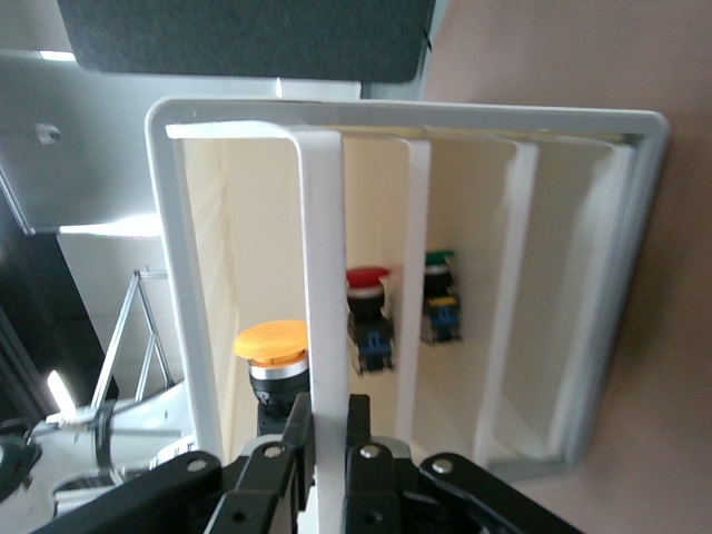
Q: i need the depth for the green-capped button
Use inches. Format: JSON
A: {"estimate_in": 14.2}
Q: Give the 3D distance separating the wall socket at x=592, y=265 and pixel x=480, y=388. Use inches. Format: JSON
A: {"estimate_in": null}
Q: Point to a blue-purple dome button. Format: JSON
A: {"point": null}
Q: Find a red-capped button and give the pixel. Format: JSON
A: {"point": [368, 284]}
